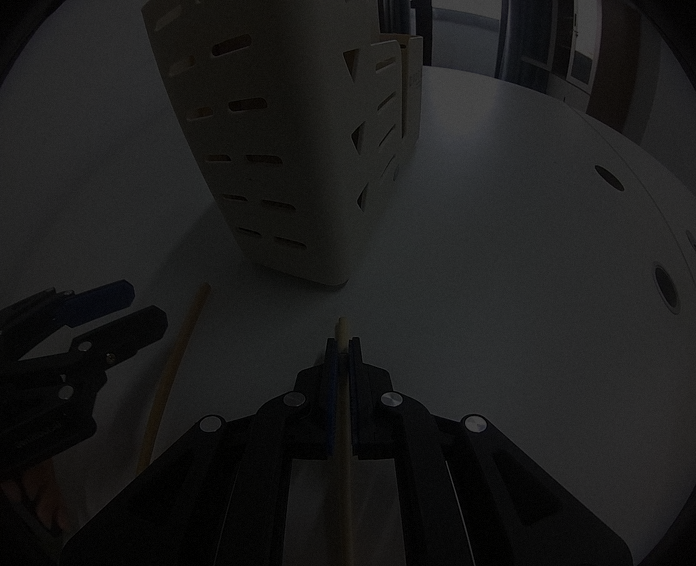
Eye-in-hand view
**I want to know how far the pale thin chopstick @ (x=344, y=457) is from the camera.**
roughly 9.5cm

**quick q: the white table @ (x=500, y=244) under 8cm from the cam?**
no

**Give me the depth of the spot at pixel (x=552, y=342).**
roughly 11.4cm

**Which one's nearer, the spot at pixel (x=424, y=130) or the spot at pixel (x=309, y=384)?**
the spot at pixel (x=309, y=384)

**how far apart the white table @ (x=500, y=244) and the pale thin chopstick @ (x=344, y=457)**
roughly 15.3cm

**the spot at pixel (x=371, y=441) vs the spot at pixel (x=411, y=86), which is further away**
the spot at pixel (x=411, y=86)

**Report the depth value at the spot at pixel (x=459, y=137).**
roughly 23.6cm

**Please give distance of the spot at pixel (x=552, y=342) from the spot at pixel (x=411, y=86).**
roughly 18.9cm

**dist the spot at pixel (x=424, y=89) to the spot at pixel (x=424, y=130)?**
roughly 18.9cm

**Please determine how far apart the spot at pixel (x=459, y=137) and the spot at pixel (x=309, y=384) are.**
roughly 27.4cm

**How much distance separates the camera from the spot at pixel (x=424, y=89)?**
roughly 34.3cm

